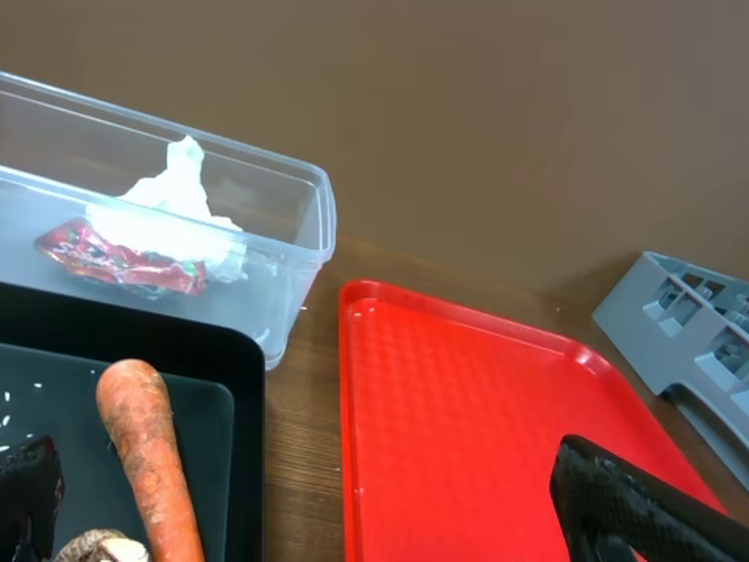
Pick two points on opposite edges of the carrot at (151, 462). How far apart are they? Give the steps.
Actual size ≈ 2.7 cm
Endpoints: (123, 469), (178, 457)
Apparent size = √((178 − 123)² + (469 − 457)²) = 56 px
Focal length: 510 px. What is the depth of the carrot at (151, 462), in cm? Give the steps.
Depth = focal length × actual size ÷ apparent size = 510 × 2.7 ÷ 56 = 24.6 cm
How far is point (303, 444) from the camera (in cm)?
32.6
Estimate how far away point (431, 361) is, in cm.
44.9
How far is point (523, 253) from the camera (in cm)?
62.9
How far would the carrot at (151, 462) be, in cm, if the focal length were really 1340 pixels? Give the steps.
Depth = focal length × actual size ÷ apparent size = 1340 × 2.7 ÷ 56 = 64.6 cm
